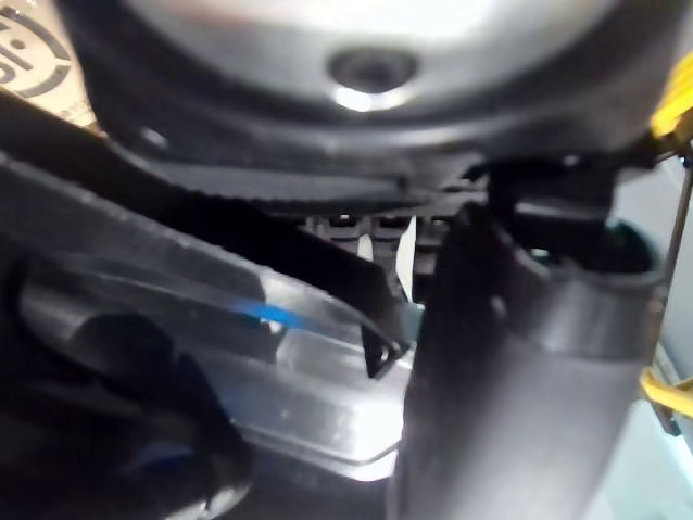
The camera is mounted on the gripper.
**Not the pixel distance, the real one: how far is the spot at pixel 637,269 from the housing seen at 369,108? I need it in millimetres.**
Around 41 millimetres.

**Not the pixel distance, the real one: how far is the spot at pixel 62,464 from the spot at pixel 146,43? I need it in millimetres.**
Around 91 millimetres.

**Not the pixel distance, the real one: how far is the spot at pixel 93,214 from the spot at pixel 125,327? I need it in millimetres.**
Around 55 millimetres.

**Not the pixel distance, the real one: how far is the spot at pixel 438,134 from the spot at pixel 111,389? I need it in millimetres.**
Around 116 millimetres.

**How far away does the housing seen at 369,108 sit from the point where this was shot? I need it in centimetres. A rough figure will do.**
Roughly 4 centimetres from the viewpoint.

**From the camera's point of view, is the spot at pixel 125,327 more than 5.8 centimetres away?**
yes

